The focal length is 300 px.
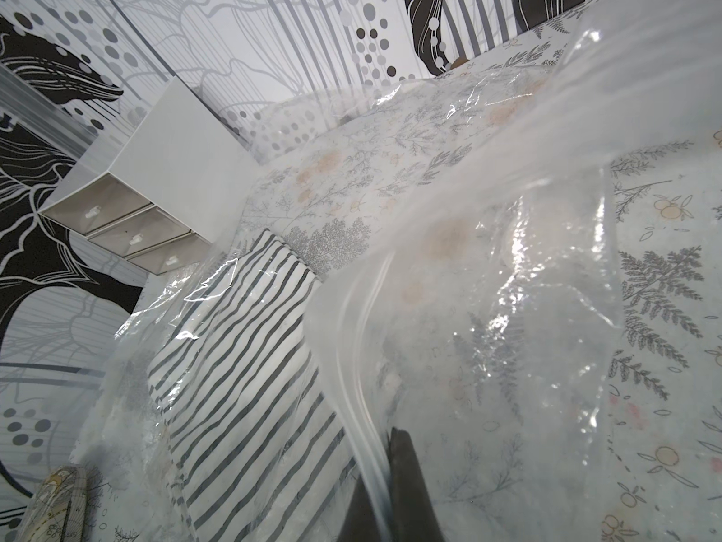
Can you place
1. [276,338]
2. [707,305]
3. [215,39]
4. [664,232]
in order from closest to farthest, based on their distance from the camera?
[707,305]
[664,232]
[276,338]
[215,39]

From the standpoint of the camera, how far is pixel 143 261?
18.27 inches

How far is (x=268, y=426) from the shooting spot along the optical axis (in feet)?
0.877

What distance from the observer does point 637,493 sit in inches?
5.45

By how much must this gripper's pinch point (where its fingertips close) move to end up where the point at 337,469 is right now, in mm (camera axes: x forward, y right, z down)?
(125, -24, 82)

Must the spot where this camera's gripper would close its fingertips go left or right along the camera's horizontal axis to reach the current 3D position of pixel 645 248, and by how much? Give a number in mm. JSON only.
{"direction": "right", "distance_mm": 177}

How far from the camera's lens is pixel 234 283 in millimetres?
391

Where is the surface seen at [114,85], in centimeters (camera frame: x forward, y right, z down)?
(47.0, -35.0, -24.9)

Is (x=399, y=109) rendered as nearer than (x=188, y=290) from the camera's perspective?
Yes

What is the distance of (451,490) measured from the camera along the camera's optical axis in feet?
0.587

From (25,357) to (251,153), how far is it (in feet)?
1.270

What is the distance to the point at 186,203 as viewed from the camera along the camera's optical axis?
0.394 metres

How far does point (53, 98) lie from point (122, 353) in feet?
1.212

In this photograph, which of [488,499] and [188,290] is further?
[188,290]

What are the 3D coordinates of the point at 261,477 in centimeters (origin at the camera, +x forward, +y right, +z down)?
(24.8, -7.7, 15.3)

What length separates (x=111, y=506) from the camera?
1.047 ft

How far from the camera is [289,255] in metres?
0.360

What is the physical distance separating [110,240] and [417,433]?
17.64 inches

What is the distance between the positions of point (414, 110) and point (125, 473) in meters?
0.491

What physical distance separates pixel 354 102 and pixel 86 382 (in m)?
0.548

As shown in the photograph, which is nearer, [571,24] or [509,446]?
[509,446]

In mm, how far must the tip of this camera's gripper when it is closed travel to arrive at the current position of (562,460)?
129

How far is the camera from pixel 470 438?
185 millimetres

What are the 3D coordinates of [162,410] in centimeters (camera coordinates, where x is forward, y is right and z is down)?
(34.7, -21.2, 14.1)

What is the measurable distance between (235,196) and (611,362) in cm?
46.3

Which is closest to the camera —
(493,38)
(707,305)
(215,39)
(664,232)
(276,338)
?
(707,305)

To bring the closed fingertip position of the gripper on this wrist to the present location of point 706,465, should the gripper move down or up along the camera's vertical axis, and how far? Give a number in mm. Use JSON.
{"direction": "down", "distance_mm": 36}
